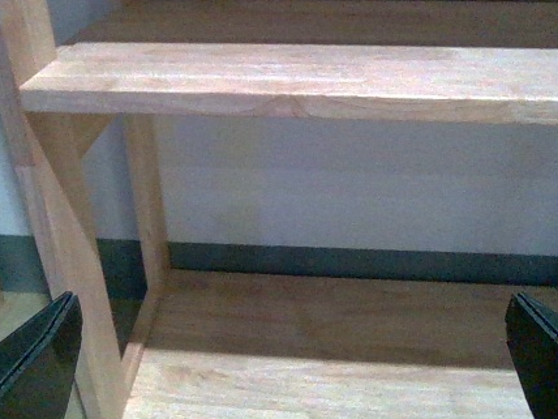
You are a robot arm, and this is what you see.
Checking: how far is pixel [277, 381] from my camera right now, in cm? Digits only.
64

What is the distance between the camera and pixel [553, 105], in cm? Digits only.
32

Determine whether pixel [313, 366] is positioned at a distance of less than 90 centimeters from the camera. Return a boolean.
True

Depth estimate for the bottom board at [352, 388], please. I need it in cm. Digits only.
64

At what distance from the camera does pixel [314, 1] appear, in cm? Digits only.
54

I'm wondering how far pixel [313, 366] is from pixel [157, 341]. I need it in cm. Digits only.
21

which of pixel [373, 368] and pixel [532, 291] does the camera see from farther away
pixel [532, 291]

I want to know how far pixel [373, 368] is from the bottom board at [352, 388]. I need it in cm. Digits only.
4

